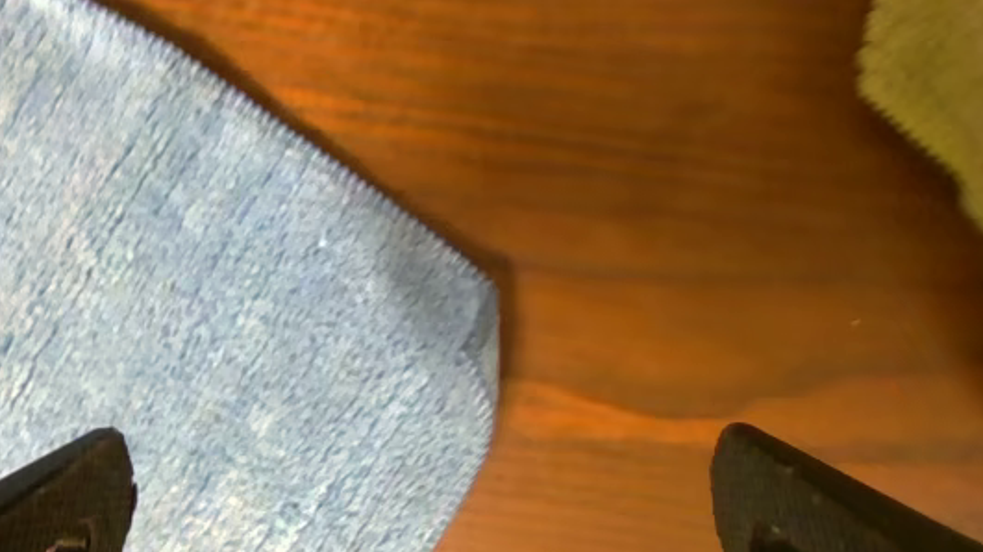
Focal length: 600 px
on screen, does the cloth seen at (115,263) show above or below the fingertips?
above

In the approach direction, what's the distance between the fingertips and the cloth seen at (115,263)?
83 millimeters

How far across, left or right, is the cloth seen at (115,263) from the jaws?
86 millimeters left

